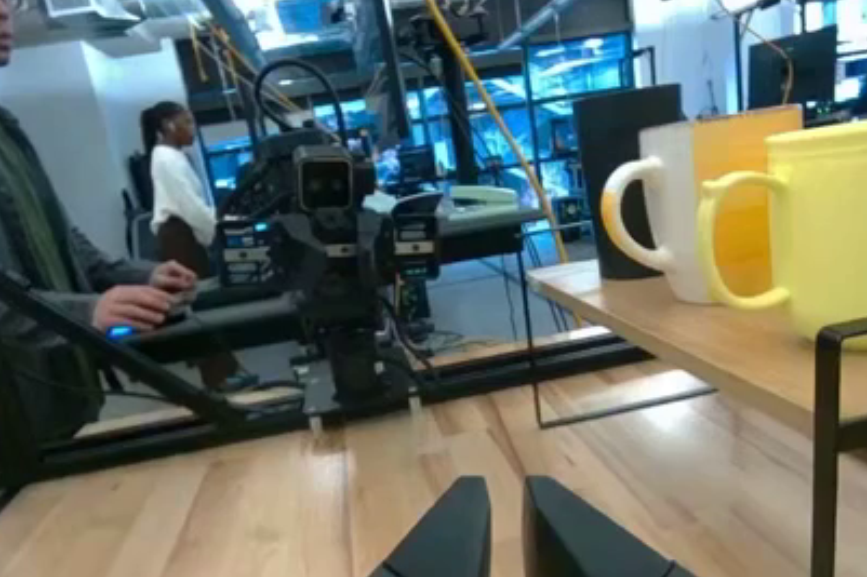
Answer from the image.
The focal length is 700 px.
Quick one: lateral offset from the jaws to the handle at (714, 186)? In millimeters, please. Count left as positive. -103
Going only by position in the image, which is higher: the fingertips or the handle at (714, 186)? the handle at (714, 186)
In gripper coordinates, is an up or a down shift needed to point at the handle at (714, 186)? up
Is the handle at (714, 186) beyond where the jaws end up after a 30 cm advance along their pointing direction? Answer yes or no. no
